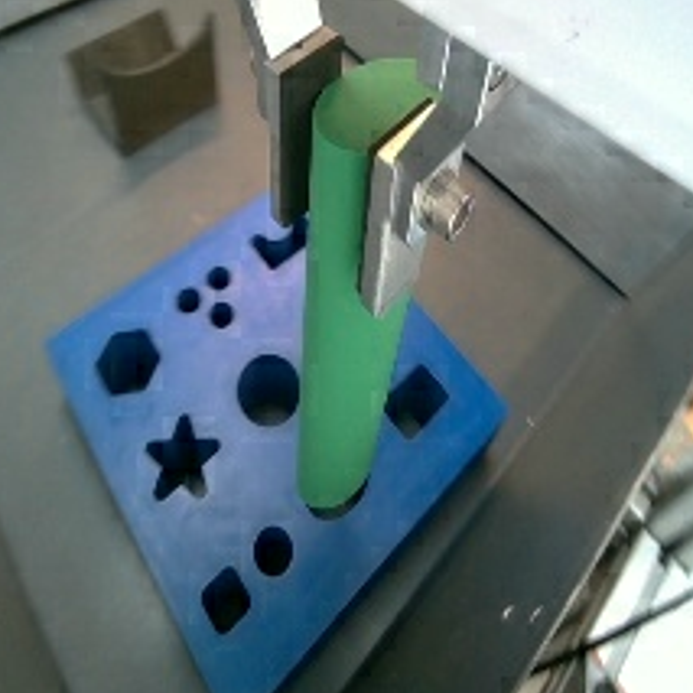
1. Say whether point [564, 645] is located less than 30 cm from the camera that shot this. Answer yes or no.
no
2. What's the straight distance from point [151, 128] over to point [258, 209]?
~17.4 cm
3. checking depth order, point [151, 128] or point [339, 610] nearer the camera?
point [339, 610]
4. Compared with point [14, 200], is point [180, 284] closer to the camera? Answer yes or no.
yes
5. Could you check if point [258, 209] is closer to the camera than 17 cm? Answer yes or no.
no
